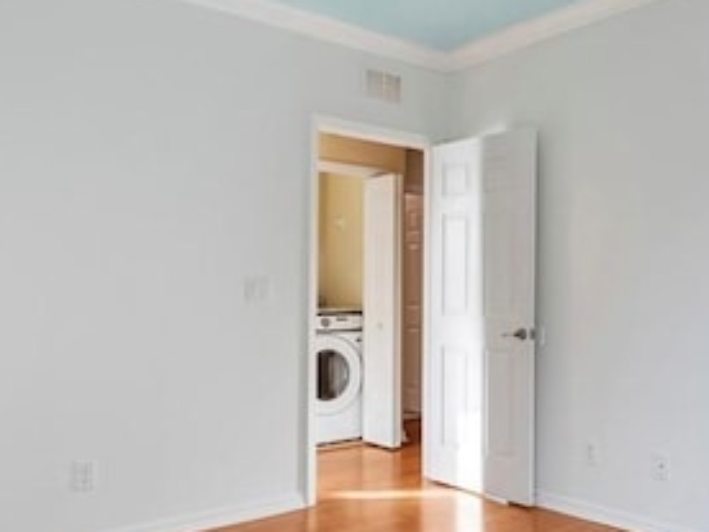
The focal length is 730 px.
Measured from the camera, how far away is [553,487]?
3836mm

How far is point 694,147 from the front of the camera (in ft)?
10.4

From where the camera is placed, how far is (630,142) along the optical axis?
3.48 meters

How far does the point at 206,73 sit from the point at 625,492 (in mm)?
2980

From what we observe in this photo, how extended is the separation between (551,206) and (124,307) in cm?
223

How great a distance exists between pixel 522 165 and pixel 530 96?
0.43 metres

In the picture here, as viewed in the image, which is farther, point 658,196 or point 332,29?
point 332,29

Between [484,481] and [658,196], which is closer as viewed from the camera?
[658,196]

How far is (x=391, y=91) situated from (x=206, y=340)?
1851 mm

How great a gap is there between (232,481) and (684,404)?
7.58 feet

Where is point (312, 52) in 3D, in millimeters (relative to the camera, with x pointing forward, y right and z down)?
(4208, -201, -1186)

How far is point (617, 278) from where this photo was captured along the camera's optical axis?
3515 millimetres

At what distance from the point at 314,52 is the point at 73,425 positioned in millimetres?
2279

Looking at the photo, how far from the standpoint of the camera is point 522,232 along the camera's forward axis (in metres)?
3.97

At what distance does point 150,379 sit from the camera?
369 centimetres

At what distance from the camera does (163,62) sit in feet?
12.4

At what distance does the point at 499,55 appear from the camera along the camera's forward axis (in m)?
4.33

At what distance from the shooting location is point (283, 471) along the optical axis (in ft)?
13.2

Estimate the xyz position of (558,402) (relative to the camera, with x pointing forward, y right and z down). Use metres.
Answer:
(3.84, 1.13, 0.75)

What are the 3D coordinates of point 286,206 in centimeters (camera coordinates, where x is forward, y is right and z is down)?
(408, -33, -31)
